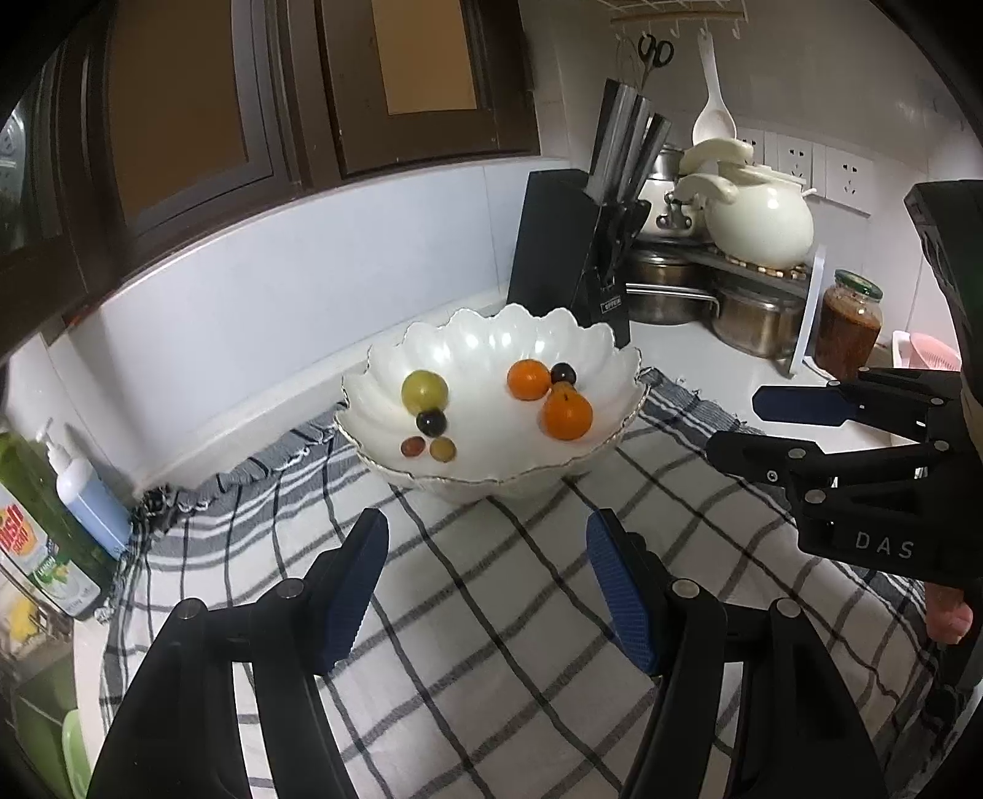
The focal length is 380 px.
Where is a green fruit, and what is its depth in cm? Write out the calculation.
Pixel: (424, 389)
Edge pixels: (401, 396), (446, 386)
Span in the image = √((446 − 401)² + (396 − 386)²) = 46 px
Physical span ≈ 4.6 cm
Distance from the camera = focal length × physical span / span in the image = 380 × 4.6 / 46 = 38.0 cm
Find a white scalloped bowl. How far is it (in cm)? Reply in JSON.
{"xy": [507, 456], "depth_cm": 33.8}
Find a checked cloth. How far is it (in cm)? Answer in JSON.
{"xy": [486, 675], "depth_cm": 19.3}
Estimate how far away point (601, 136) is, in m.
0.271
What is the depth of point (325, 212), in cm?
34.4
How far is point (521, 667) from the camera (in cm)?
19.5
